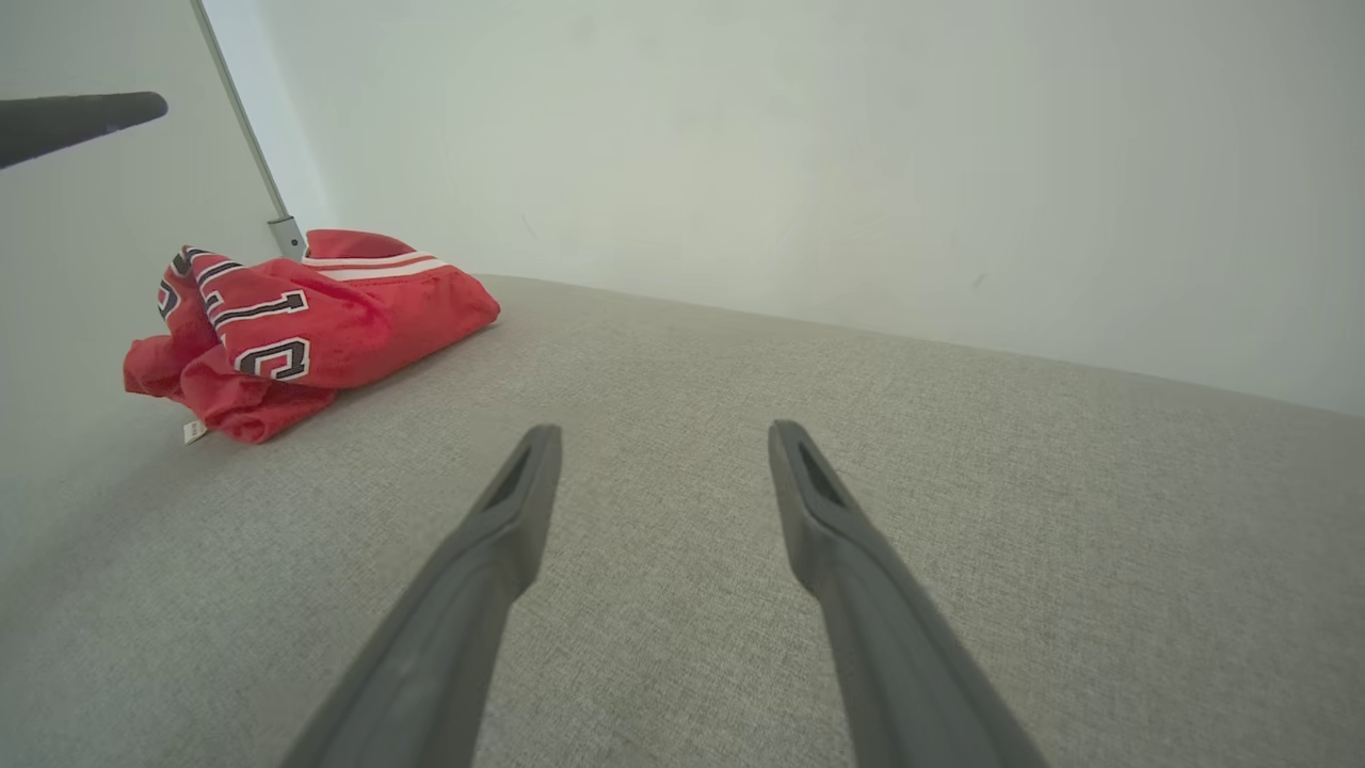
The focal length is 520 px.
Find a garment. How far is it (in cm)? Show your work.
Location: (291, 332)
Endpoints: (130, 392), (411, 247)
Span in the image = √((411 - 130)² + (392 - 247)²) = 316 px
Actual span ≈ 18.9 cm
Distance = focal length × actual span / span in the image = 520 × 18.9 / 316 = 31.1 cm
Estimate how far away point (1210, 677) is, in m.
0.140
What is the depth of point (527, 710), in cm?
15.8
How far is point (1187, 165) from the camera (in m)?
0.351
